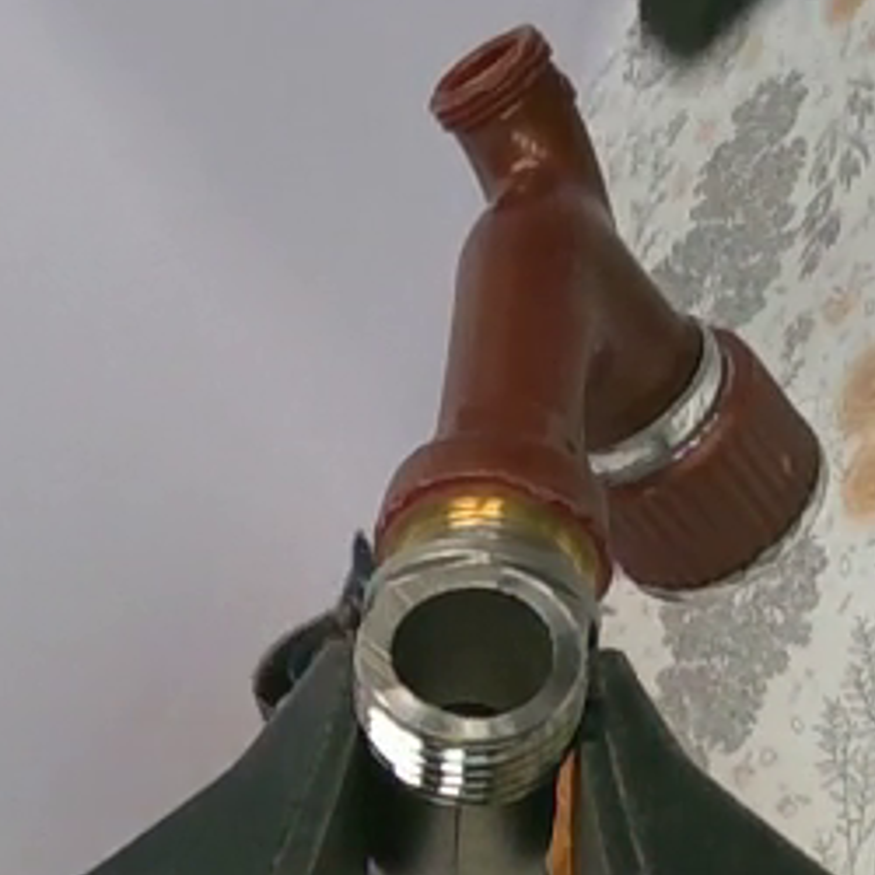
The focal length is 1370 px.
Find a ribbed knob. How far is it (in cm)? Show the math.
Location: (701, 516)
Opposite edges: (648, 586), (782, 393)
Apparent size = sqrt((782 - 648)^2 + (586 - 393)^2) = 235 px
True size ≈ 3.6 cm
Distance from the camera = focal length * true size / apparent size = 1370 * 3.6 / 235 = 21.0 cm
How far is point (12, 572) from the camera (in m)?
0.70
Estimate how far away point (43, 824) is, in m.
0.70
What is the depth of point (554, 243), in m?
0.18
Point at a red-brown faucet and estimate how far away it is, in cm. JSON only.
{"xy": [572, 334], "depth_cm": 17.4}
